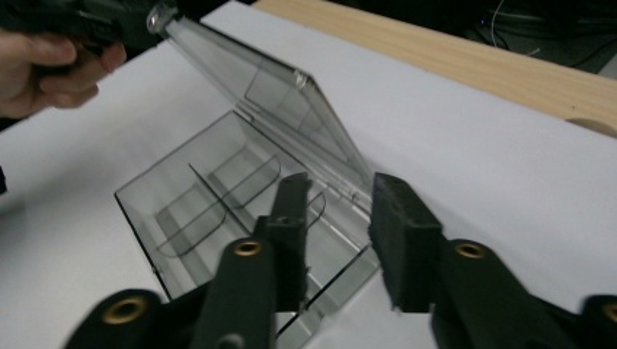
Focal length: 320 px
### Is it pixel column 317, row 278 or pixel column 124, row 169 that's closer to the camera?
Pixel column 317, row 278 is in front.

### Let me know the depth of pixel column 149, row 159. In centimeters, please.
About 34.6cm.

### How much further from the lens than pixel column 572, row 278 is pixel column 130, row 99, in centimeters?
25.2cm more distance.

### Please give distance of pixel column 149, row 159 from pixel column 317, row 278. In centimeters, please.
Estimated: 23.8cm.

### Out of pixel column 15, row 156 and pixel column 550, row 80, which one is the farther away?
Pixel column 15, row 156 is the farther one.

